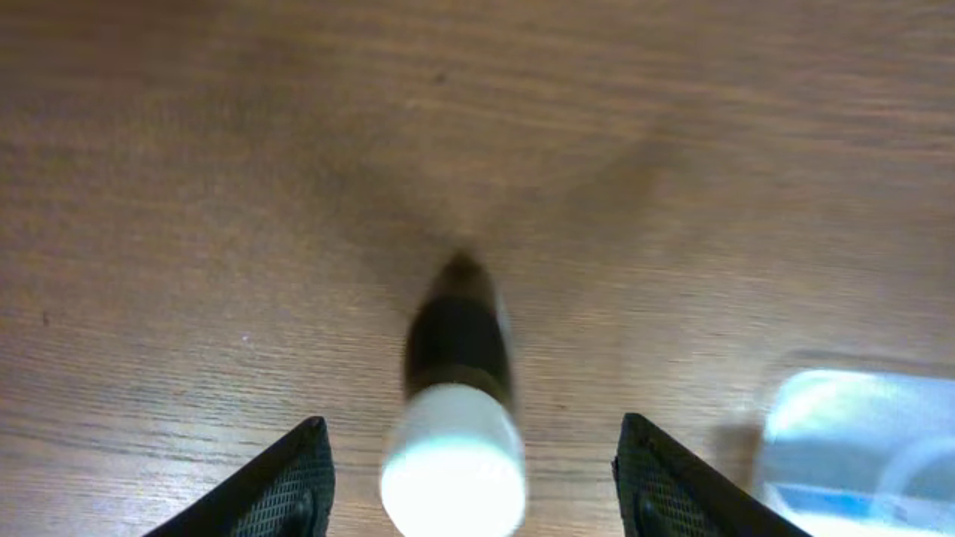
Can you see if the container located at x=866, y=446 is left of the fingertips?

nope

Give the sideways, vertical and forward/back distances from the fingertips to the cap located at x=452, y=466. Report lengths in centimeters. Leave out the unit. Use signs: + is right and down and forward.

-0.4, +0.6, -0.1

From the fingertips, how far forward (along the gripper axis) is the container located at x=866, y=446 (centimeters)? Leave out the unit.

9.1

